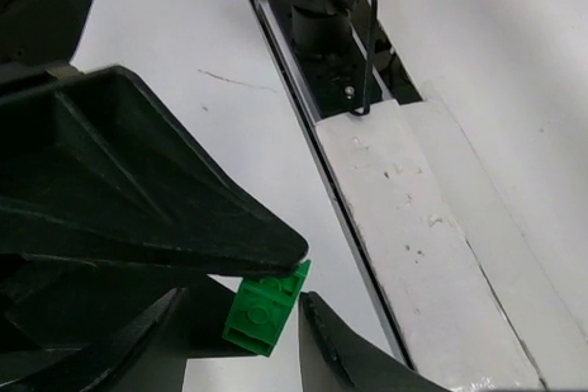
For this image, determine the depth of the green brick @ [264, 311]. A rough figure will do. Answer: 0.14 m
